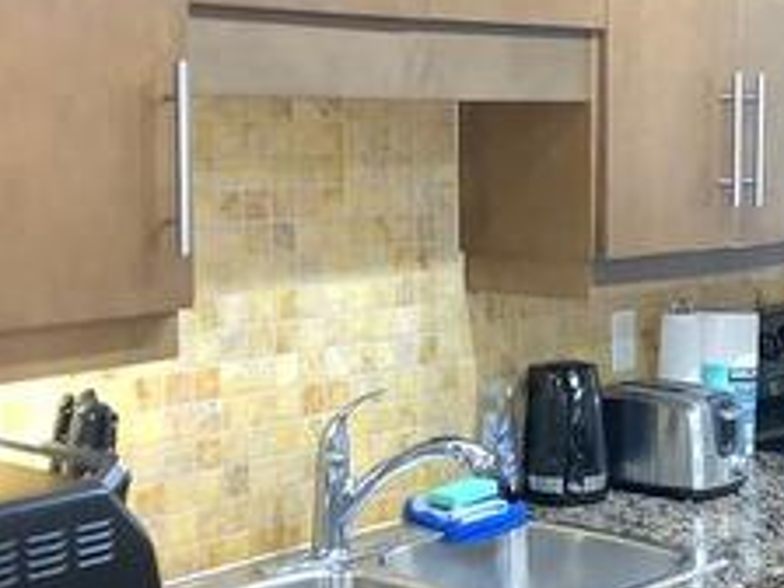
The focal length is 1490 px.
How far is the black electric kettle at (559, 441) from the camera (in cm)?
253.5
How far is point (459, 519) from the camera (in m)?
2.344
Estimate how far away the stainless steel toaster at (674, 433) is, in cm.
259.0
